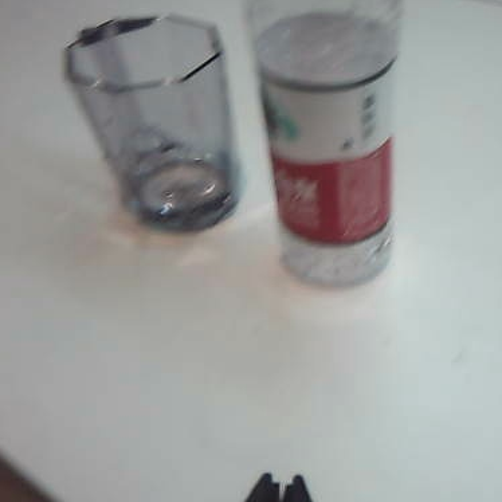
Input: For my lab report, what is the width of the mug, in inches? A rough figure will do.
Output: about 3 inches
Input: I'd like the distance from the camera to the mug. I need it in inches. A rough figure will do.
Output: about 12 inches
Input: What length does the mug have, in inches? A rough figure will do.
Output: about 5 inches
Input: How far is the mug at (165,126) to the bottle at (329,145), in inches? A rough figure will do.
Output: about 4 inches
Input: I want to know how far the bottle is from the camera. I need it in inches. A rough figure will do.
Output: about 10 inches
